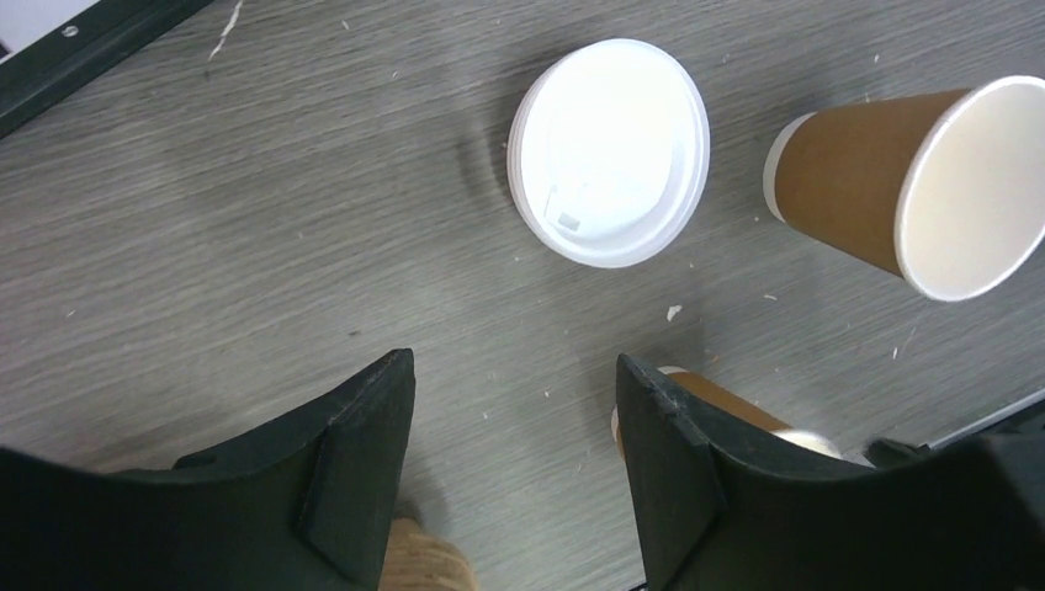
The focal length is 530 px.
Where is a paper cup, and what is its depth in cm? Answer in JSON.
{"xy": [905, 177], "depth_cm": 19.6}
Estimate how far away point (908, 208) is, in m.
0.197
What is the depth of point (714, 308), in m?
0.302
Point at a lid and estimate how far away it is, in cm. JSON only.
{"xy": [611, 136], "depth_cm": 22.6}
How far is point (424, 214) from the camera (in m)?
0.238
